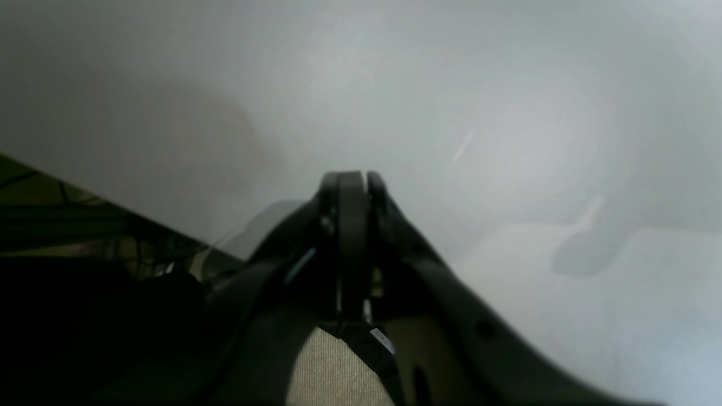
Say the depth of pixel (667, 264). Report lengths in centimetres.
15.4
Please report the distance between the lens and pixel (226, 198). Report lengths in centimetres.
16.5
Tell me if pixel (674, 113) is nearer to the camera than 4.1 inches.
nope
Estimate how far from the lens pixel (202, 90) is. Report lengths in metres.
0.168
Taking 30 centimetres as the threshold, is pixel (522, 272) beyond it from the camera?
nope
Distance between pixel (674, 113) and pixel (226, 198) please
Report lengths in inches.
8.0
